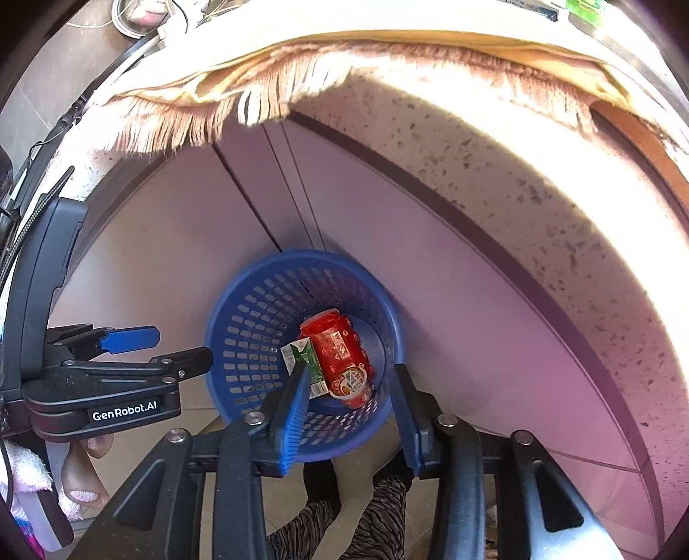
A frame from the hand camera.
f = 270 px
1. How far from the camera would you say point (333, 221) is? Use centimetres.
Point (333, 221) sits about 26.1 centimetres away.
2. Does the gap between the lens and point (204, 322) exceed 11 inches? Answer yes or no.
yes
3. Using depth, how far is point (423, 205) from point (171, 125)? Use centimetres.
Just about 14.3 centimetres.
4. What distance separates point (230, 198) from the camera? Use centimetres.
Roughly 25.7 centimetres.
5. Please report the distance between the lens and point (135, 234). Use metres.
It's 0.193 metres away.
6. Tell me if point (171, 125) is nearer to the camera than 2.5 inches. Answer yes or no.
no
